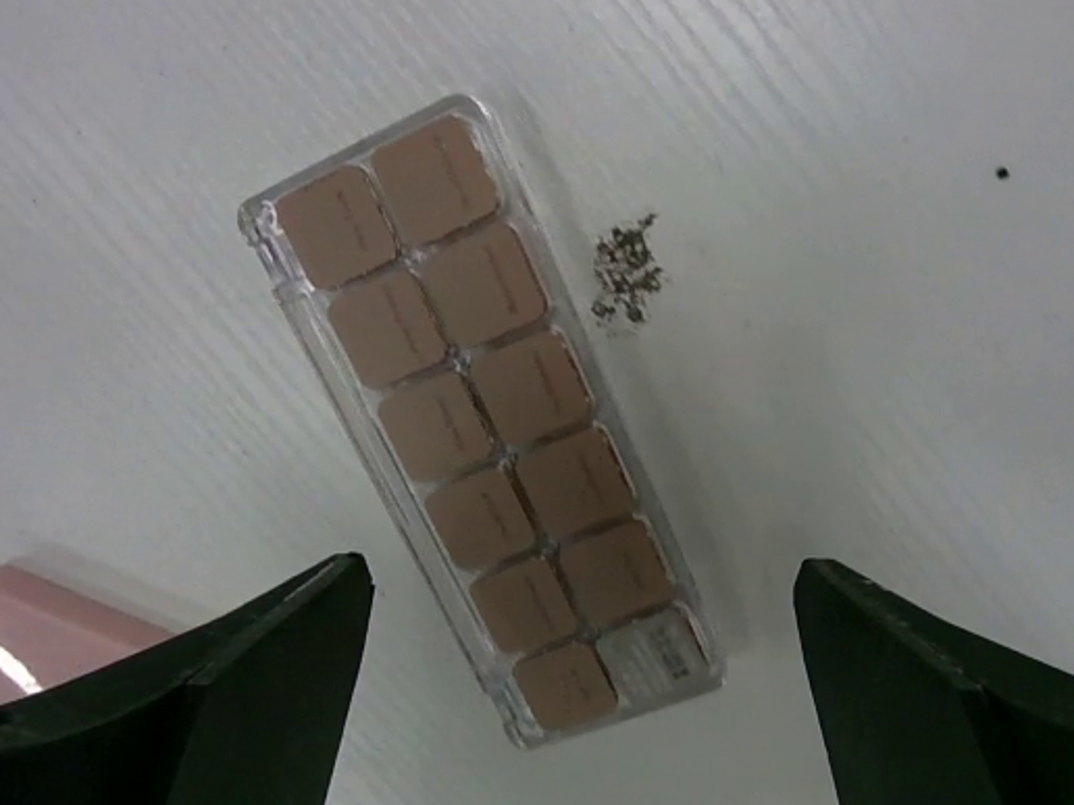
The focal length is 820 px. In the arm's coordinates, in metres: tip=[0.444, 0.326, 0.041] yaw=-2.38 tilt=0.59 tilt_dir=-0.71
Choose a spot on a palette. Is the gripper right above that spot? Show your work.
Palette: pixel (415, 263)
Going straight down, the gripper lands at: (584, 538)
Error right in the image ≈ -0.030 m
Error up in the image ≈ 0.054 m
Image right, in the arm's axes = (cos(yaw), sin(yaw)) = (cos(-2.38), sin(-2.38)) = (-0.724, -0.690)
Image up, in the arm's axes = (-sin(yaw), cos(yaw)) = (0.690, -0.724)
Move = error right × image right + error up × image up = -0.030 × (-0.724, -0.690) + 0.054 × (0.690, -0.724) = (0.059, -0.018) m
Target = tip + move = (0.444, 0.326) + (0.059, -0.018) = (0.503, 0.308) m
Length of the move = √(0.059² + (-0.018)²) = 0.062 m
Lined up (within 0.02 m)? 0.062 ≥ 0.02, so no
